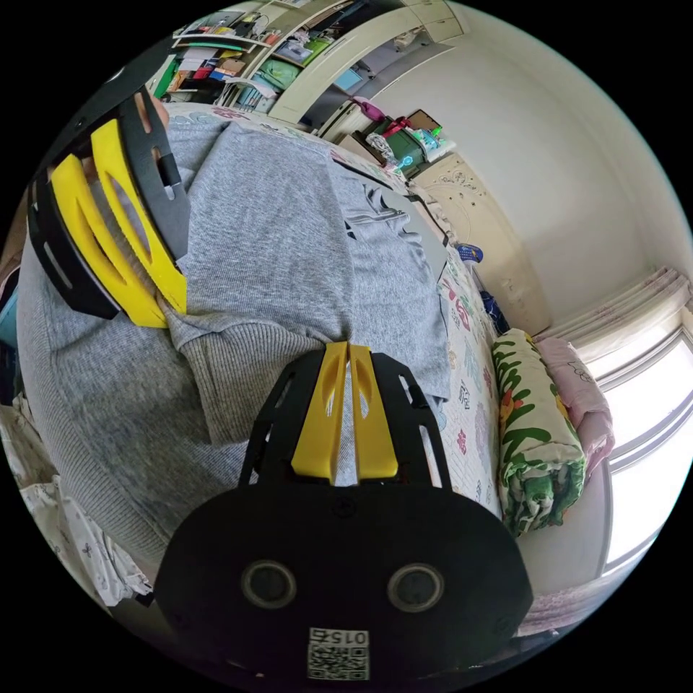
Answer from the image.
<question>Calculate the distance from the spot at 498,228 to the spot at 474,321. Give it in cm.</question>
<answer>193.2 cm.</answer>
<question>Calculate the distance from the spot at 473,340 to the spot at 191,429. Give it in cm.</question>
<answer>106.0 cm.</answer>
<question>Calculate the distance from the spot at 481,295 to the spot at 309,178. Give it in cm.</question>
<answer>241.4 cm.</answer>
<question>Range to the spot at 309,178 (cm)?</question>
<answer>37.4 cm.</answer>
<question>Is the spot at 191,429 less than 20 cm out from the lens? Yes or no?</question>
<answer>Yes.</answer>
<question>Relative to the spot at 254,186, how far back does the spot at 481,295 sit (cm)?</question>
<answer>181.1 cm.</answer>
